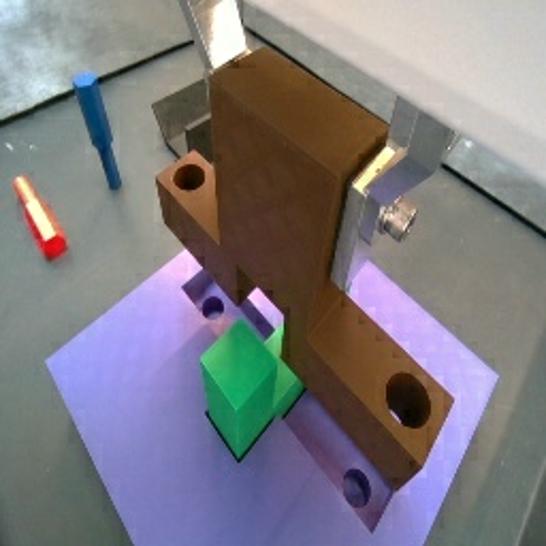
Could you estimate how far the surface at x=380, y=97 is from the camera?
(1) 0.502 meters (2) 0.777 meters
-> 1
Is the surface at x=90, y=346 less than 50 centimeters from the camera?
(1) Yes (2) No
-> 1
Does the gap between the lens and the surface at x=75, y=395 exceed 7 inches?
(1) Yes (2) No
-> 1
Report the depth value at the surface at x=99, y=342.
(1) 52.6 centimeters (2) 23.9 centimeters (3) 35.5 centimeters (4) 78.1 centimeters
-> 2
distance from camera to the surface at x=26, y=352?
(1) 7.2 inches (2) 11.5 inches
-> 2
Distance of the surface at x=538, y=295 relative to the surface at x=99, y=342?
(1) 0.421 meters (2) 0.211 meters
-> 1
